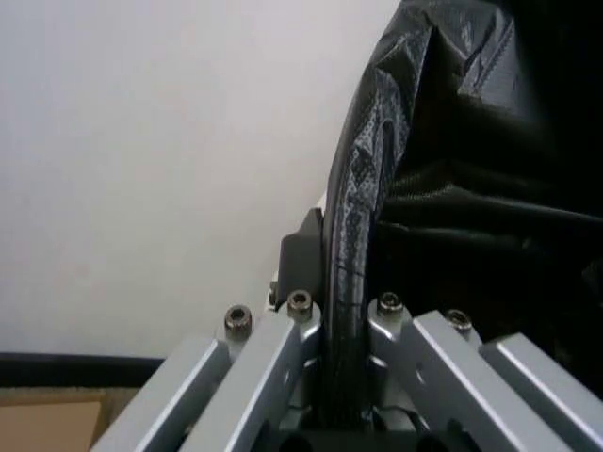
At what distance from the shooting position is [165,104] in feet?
1.153

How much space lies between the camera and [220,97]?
358 mm

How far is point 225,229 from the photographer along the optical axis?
431 millimetres

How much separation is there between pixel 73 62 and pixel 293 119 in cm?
24.2

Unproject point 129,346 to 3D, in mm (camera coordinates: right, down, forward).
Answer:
(-271, 140, 486)

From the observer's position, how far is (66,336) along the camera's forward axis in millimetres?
458

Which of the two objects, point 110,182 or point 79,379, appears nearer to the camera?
point 110,182

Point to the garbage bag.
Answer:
(452, 141)

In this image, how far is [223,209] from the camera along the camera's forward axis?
0.418 metres

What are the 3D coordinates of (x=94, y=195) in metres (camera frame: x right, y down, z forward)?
(-0.256, -0.032, 0.380)

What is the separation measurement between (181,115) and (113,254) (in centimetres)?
18.2

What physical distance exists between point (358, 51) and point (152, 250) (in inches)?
13.26

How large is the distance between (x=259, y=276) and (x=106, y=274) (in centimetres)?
21.6

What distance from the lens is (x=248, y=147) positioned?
0.388 meters

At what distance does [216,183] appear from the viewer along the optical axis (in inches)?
15.78

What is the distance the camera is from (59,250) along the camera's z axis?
401 millimetres

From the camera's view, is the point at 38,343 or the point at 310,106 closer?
the point at 310,106
